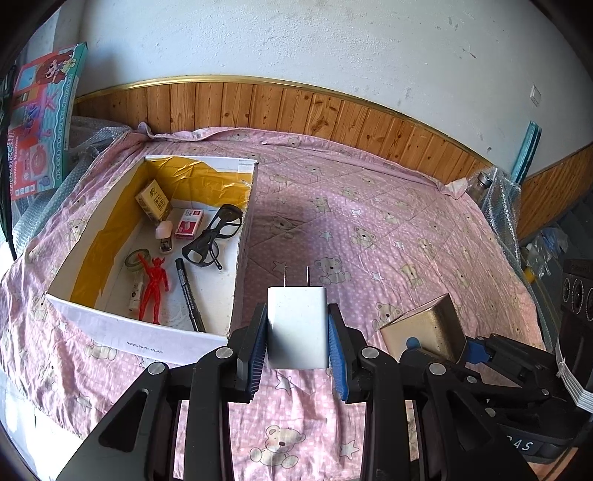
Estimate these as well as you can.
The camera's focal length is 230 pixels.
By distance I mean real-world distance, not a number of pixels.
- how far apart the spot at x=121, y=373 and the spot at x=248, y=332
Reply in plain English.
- The vector from the spot at x=121, y=373 to the spot at x=248, y=332 has a length of 26.3cm.
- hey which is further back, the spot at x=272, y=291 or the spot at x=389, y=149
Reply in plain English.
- Comparing how far the spot at x=272, y=291 and the spot at x=389, y=149 are from the camera, the farther is the spot at x=389, y=149.
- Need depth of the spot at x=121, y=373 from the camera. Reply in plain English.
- Measured from the camera, the spot at x=121, y=373 is 19.8cm away.
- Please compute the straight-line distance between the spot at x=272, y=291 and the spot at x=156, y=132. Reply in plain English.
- Taking depth into account, the spot at x=272, y=291 and the spot at x=156, y=132 are 80.8cm apart.
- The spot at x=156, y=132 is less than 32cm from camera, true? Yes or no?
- No
